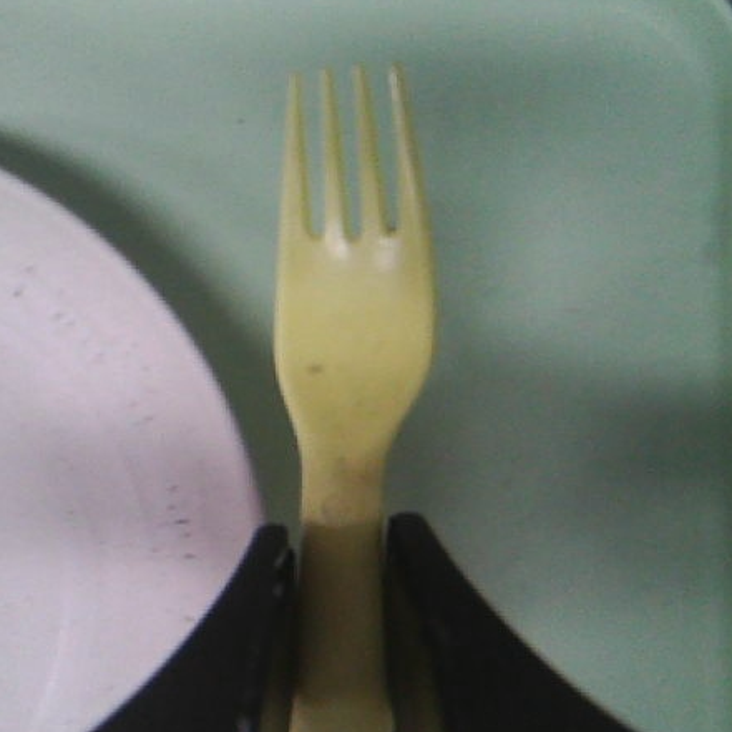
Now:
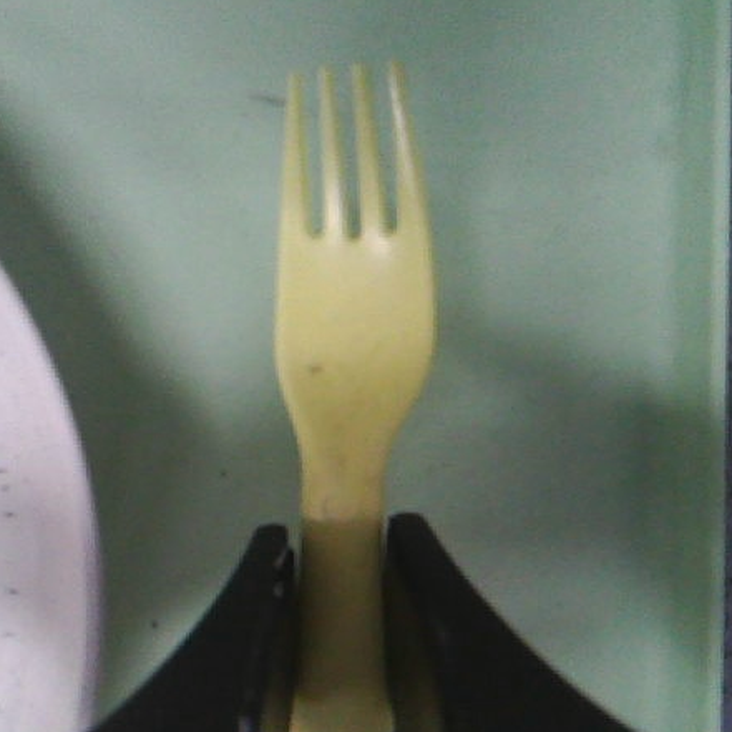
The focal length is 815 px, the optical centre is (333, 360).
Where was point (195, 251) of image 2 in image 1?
hidden
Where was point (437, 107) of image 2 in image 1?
[522, 223]
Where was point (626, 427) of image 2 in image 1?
[685, 483]
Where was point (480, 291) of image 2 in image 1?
[559, 369]
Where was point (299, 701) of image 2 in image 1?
on the gripper
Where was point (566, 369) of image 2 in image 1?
[633, 434]
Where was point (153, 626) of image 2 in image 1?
hidden
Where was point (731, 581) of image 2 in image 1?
out of view
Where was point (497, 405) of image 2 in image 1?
[575, 463]
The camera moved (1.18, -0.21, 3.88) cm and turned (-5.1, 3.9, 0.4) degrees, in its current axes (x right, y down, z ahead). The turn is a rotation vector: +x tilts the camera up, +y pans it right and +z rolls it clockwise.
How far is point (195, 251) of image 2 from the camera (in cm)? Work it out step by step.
Match in image 1: hidden, so can't triangulate
Estimated depth ≈ 14.9 cm
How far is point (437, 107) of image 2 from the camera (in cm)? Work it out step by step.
Match in image 1: (522, 223)
Lens distortion: small
Corrected for the turn = (522, 223) rotated by (5.1, -3.9, -0.4) degrees = (466, 148)
Parallax in y = 148 - 107 = 41 px
Pixels from centre = 148 - 360 = -212 px
Depth = (focal length · move down - pixels from centre · move ahead) / parallax = (815 · (-0.21) - (-212) · 3.88) / 41 = (-171.15 - (-822.56)) / 41 = 651.41 / 41 = 15.9 cm
